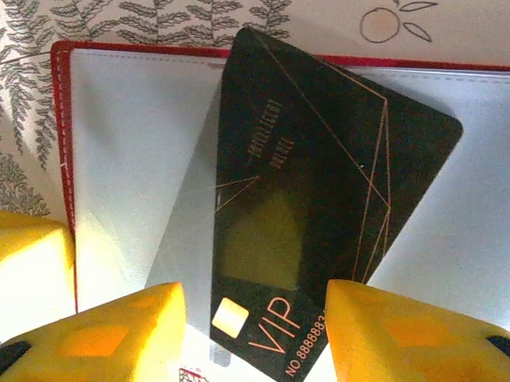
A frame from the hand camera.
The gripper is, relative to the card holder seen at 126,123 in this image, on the right.
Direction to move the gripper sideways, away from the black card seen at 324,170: left.
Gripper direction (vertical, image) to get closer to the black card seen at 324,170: up.
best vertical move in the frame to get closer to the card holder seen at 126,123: up
